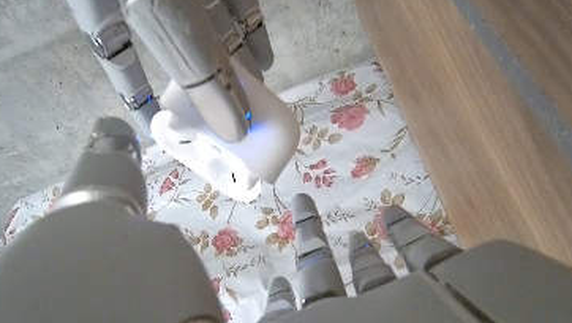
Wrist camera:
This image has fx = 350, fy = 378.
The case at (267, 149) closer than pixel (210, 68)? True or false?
false
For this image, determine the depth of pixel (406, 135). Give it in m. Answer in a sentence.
In camera coordinates, pixel (406, 135) has a depth of 0.606m.
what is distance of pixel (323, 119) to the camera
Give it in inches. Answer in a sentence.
The distance between the lens and pixel (323, 119) is 26.7in.
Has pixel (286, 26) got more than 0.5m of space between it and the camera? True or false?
true
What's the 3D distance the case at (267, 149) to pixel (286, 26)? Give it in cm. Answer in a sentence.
The actual distance between the case at (267, 149) and pixel (286, 26) is close to 69.1cm.
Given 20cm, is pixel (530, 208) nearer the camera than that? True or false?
false
